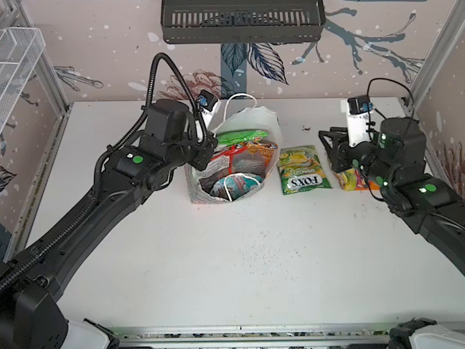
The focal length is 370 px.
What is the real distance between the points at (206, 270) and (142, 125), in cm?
45.0
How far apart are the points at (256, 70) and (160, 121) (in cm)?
67.2
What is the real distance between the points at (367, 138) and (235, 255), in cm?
43.7
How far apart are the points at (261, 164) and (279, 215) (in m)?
0.16
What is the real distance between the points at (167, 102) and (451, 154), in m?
0.89
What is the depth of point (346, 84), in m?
1.23
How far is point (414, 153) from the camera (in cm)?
57.3
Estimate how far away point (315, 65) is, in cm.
117.5
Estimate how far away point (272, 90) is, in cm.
124.1
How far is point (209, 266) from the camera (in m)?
0.89
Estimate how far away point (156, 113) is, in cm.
58.7
